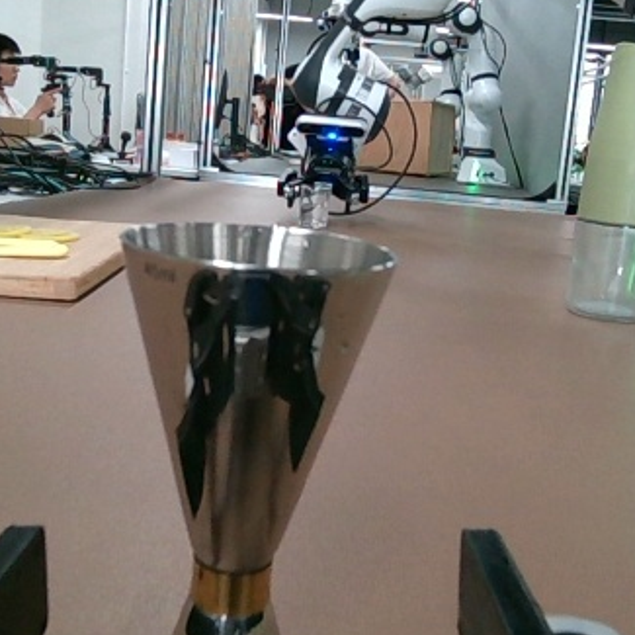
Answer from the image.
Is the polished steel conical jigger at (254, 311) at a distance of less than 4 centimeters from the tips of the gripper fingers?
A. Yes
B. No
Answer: B
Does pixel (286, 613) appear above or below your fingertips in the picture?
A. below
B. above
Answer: A
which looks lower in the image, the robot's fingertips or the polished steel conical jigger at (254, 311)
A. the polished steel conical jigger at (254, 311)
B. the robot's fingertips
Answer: B
